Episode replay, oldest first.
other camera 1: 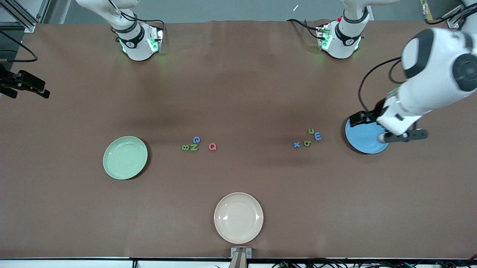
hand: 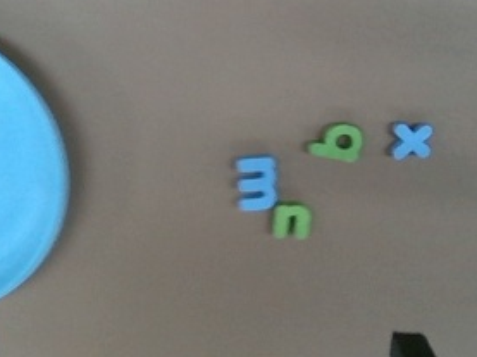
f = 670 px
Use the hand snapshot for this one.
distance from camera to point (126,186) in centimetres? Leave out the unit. 44.6
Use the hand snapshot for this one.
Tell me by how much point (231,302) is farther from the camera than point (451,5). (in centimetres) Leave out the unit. 6.5
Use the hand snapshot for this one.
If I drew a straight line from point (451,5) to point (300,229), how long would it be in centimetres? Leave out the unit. 17.6
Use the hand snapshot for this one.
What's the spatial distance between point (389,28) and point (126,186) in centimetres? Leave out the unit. 20.0
